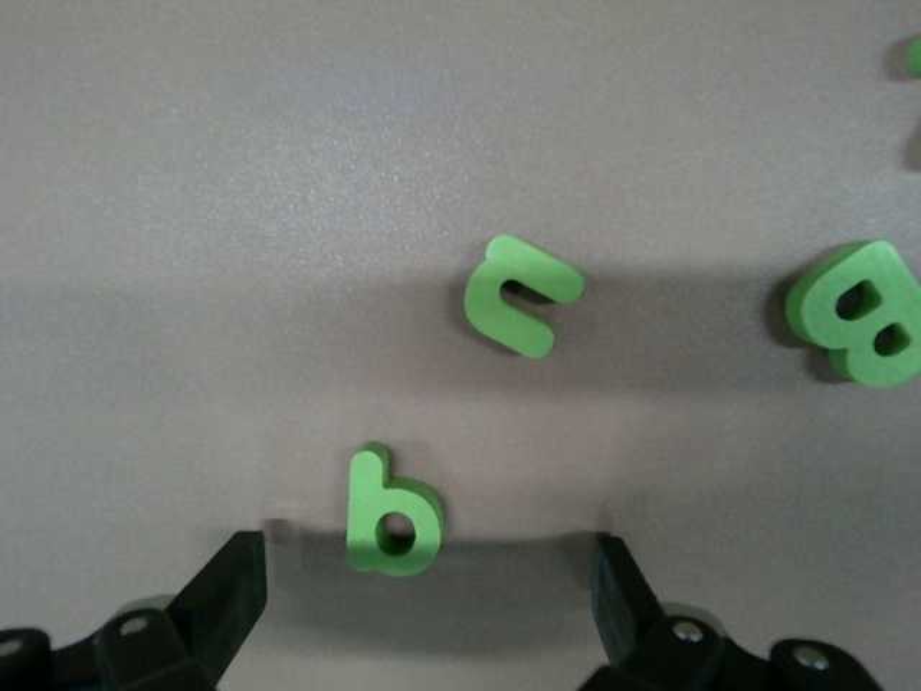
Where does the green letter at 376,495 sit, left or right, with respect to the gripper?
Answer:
left
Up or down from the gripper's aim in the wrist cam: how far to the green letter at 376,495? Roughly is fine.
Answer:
up 3 centimeters
